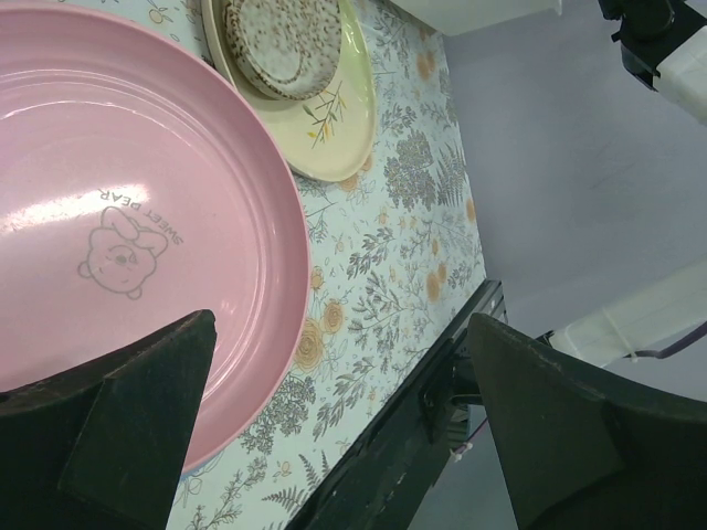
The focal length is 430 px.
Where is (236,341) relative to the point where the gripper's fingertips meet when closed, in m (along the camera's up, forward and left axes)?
(-0.022, 0.090, 0.058)

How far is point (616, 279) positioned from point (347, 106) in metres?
0.563

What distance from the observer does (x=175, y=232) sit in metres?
0.219

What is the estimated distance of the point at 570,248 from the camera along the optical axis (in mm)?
726

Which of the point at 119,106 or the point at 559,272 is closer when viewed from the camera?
the point at 119,106

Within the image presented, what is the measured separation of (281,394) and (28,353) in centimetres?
17.9

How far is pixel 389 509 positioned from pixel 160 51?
1.409 ft

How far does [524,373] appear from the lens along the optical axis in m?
0.104

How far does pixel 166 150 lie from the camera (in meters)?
0.219

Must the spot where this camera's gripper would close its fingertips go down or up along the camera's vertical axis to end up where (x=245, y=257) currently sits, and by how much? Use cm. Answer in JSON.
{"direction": "up", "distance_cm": 2.5}

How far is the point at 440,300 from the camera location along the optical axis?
0.577m

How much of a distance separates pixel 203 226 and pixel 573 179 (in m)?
0.644

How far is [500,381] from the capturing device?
4.70 inches

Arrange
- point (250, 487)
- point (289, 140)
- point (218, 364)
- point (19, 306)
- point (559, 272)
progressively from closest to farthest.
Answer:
1. point (19, 306)
2. point (218, 364)
3. point (250, 487)
4. point (289, 140)
5. point (559, 272)

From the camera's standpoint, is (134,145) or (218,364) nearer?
(134,145)

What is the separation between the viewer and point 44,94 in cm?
17.6

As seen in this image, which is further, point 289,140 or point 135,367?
point 289,140

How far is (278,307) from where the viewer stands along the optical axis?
0.838ft

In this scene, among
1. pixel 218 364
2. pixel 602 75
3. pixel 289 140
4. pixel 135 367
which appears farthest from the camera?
pixel 602 75

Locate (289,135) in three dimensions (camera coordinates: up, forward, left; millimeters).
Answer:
(104, 335, 43)

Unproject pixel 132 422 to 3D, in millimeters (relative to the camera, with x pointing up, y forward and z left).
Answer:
(-33, 92, 46)

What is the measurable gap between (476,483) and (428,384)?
0.234 m

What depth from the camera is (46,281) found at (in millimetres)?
172

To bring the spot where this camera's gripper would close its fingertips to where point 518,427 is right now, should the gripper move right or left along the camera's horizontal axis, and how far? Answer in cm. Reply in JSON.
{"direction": "right", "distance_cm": 4.5}

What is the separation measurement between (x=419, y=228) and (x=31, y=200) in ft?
1.412

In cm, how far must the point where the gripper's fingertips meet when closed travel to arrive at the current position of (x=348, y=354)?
24.9

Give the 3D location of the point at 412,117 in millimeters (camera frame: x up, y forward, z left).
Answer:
(194, 553, -87)
